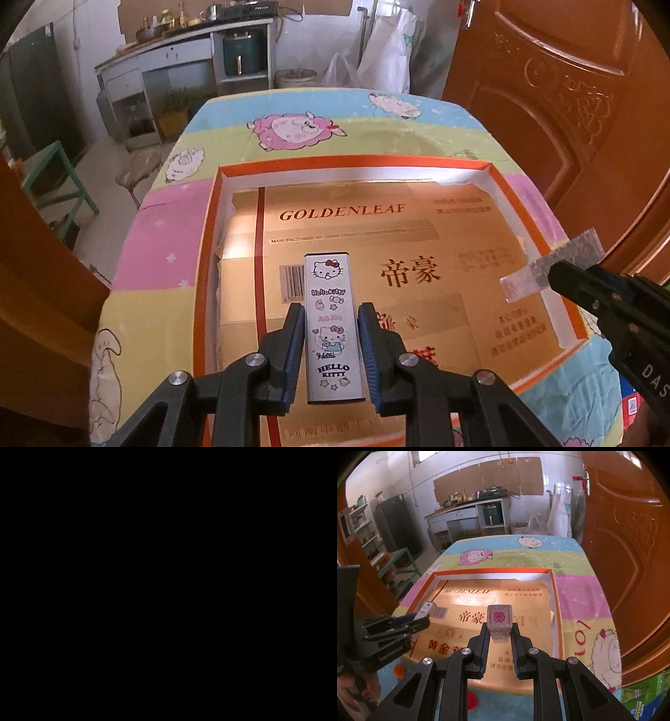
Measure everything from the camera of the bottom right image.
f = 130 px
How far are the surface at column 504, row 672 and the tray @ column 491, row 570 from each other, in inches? 8.2 in
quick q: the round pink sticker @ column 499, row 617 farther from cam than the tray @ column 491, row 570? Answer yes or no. no
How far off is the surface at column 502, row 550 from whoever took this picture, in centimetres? 40.3 cm
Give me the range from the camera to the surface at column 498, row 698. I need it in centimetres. 13.1 cm
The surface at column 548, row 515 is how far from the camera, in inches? 61.1 in
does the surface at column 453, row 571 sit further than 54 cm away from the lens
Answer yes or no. no
